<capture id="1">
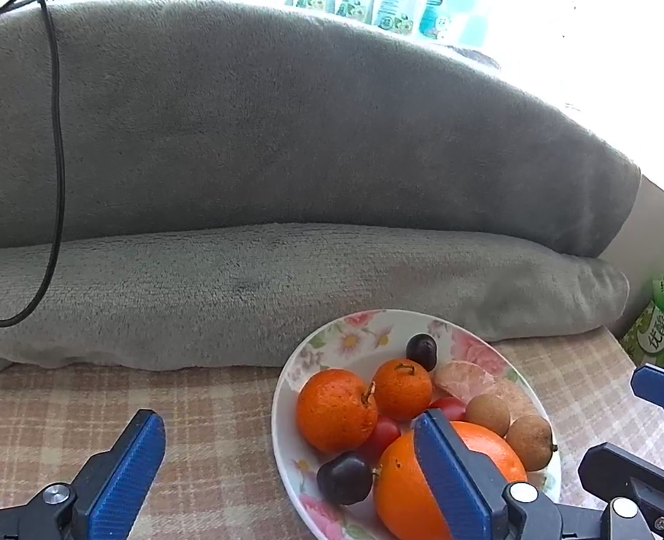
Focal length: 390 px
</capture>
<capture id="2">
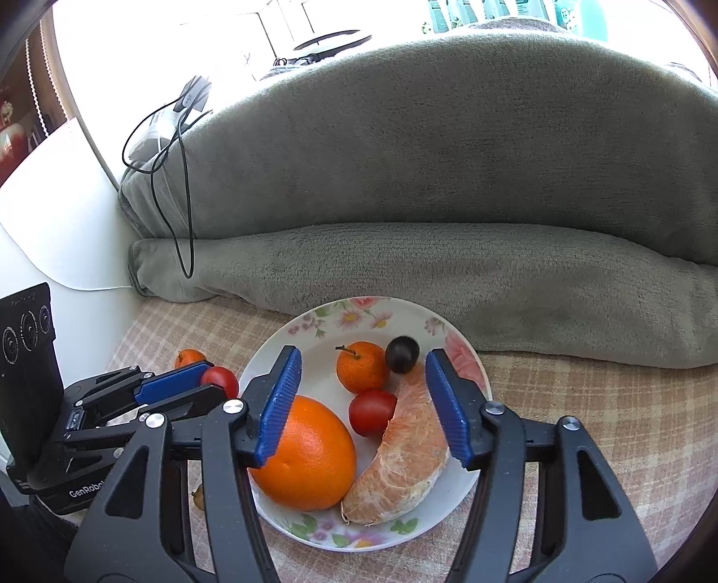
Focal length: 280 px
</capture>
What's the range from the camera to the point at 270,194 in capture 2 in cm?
22.5
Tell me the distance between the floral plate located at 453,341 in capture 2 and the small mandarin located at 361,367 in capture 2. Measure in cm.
6.1
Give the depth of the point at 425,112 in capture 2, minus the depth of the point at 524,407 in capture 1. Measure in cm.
-6.9
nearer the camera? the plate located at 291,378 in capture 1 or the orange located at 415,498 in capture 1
orange
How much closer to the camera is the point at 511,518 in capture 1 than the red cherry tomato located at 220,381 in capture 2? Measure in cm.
7.0
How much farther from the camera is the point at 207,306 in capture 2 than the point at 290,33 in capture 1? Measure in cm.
16.1
